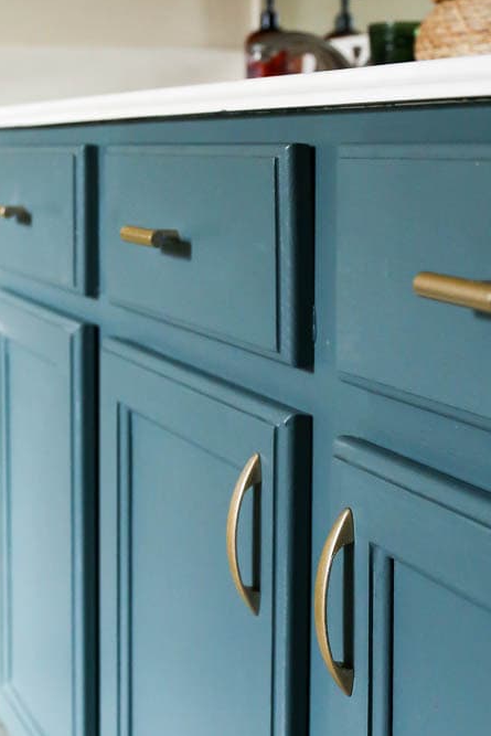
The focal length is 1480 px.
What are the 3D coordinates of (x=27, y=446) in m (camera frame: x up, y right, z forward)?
(-0.10, -0.27, 1.81)

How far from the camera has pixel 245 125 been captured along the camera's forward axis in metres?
1.13

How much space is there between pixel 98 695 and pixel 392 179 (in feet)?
2.81

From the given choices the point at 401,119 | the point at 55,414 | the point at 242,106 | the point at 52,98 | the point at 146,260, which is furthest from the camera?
the point at 52,98

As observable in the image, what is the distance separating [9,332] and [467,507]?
46.7 inches

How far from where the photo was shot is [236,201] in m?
1.12

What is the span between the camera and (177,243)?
125 cm

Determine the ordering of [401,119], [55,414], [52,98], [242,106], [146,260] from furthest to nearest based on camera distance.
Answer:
[52,98] > [55,414] > [146,260] > [242,106] > [401,119]

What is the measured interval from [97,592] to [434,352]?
2.63 feet

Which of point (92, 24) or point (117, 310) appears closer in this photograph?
point (117, 310)

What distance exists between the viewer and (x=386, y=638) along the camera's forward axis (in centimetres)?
88

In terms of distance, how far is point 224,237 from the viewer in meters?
1.15

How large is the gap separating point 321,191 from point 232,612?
0.35 metres

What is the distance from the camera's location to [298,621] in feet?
3.39

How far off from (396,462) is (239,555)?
10.6 inches

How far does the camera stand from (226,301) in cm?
115

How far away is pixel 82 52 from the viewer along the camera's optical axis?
2536mm

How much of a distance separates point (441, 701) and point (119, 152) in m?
0.75

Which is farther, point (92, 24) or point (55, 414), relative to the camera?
point (92, 24)

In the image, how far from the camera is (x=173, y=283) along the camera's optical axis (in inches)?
50.2

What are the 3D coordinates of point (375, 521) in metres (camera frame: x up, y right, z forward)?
(-0.09, 0.08, 0.89)

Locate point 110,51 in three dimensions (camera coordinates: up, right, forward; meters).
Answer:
(0.53, -0.23, 2.55)
